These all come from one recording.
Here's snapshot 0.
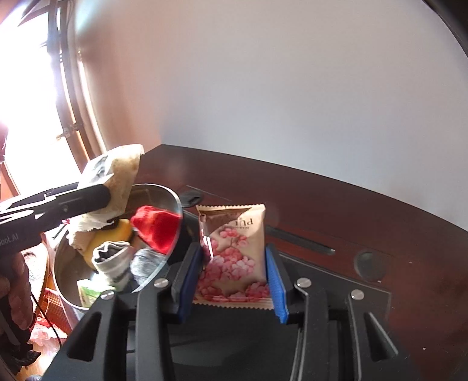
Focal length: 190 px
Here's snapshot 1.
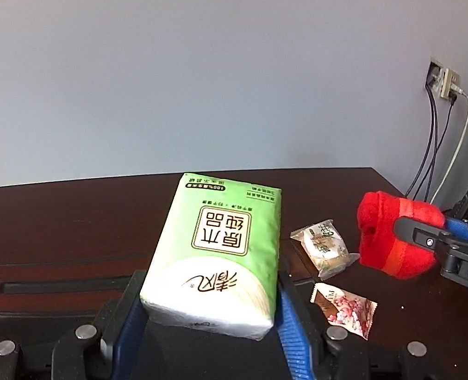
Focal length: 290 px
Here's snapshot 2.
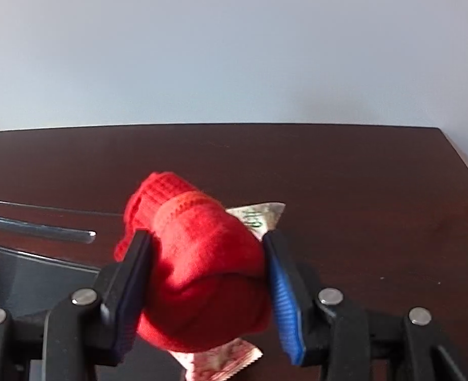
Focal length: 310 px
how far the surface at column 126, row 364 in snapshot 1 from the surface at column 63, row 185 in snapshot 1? It comes to 41.3 cm.
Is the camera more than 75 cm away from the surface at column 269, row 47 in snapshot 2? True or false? false
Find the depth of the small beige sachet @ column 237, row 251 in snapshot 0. It's about 10.9 cm away.
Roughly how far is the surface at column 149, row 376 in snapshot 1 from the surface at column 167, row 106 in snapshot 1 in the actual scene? Around 36.1 cm, point to point.
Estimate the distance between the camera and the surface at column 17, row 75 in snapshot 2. I'd say 39.9 cm.
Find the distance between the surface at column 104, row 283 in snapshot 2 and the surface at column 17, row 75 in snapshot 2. I'd say 50.3 cm.
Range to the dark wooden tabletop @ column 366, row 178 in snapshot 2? About 35.3 cm.
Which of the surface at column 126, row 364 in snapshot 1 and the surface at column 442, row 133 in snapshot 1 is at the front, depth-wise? Looks like the surface at column 126, row 364 in snapshot 1.
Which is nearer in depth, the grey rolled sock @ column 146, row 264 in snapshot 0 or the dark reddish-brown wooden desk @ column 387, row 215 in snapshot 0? Going with the grey rolled sock.
